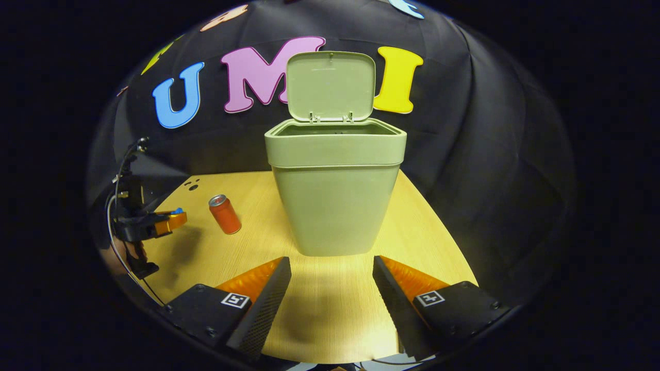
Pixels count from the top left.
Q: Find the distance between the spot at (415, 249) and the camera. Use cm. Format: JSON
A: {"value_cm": 35.1}
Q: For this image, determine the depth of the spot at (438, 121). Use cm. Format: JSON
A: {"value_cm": 49.5}
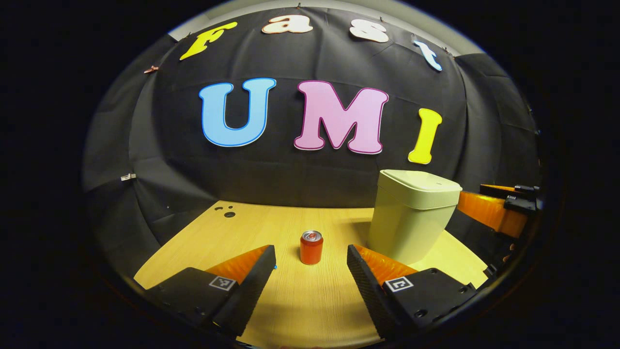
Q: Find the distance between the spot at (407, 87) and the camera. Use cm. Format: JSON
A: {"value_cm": 46.6}
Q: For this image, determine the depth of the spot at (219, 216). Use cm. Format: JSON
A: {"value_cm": 59.4}
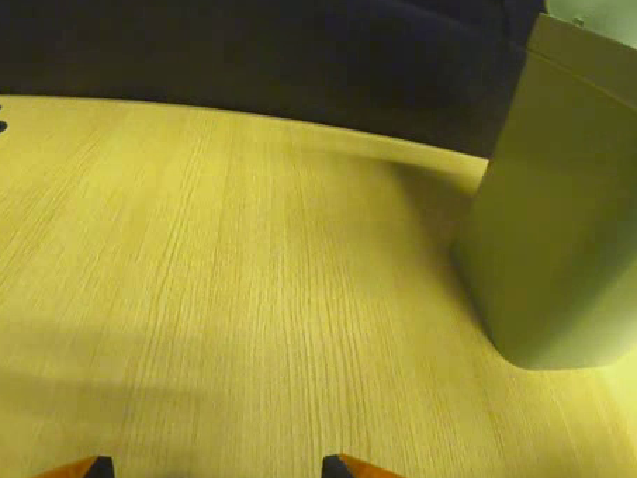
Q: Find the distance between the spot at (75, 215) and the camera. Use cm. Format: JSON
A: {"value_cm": 37.2}
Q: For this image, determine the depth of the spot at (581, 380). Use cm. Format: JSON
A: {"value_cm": 36.6}
